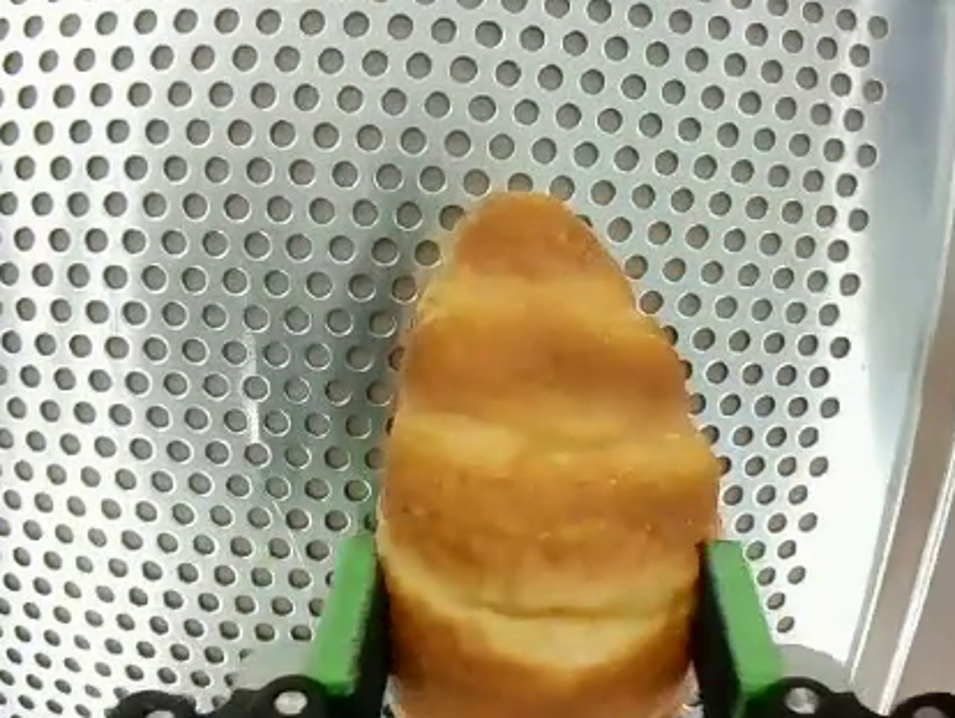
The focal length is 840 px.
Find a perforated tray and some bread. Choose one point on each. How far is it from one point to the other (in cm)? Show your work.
Perforated tray: pixel (164, 81), depth: about 14.0 cm
Bread: pixel (550, 479), depth: about 12.0 cm
Gap in the image plane: about 9.9 cm
Depth gap = 14.0 - 12.0 = 2.0 cm
Distance = sqrt(gap in the image plane^2 + depth gap^2) = sqrt(9.9^2 + 2.0^2) = 10.1 cm
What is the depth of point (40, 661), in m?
0.16
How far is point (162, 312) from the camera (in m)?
0.15
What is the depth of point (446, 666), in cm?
12.4
